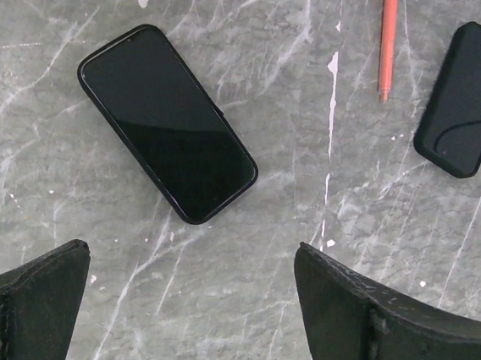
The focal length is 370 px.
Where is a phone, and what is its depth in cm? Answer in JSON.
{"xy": [142, 88], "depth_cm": 27.6}
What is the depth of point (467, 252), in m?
0.372
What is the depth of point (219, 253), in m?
0.301
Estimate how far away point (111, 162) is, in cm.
28.0
